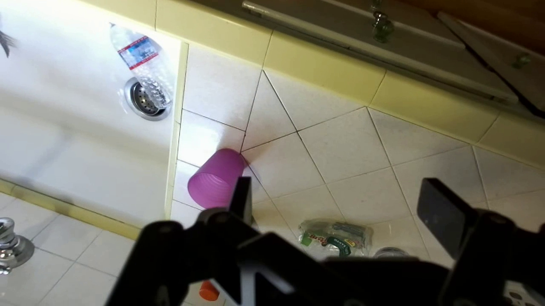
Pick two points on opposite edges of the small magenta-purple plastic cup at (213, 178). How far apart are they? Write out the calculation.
Real span: about 10.0 cm
Edge pixels: (202, 206), (227, 148)
Apparent span = sqrt((227 - 202)^2 + (206 - 148)^2) = 63 px
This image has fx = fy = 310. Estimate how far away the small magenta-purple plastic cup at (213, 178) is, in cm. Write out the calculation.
Distance = focal length * real span / apparent span = 310 * 10.0 / 63 = 49.2 cm
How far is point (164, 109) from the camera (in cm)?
72.7
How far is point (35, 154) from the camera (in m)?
0.786
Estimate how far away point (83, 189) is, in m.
0.757
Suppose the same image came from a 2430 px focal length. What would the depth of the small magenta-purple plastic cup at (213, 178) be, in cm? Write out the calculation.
Distance = focal length * real span / apparent span = 2430 * 10.0 / 63 = 385.7 cm
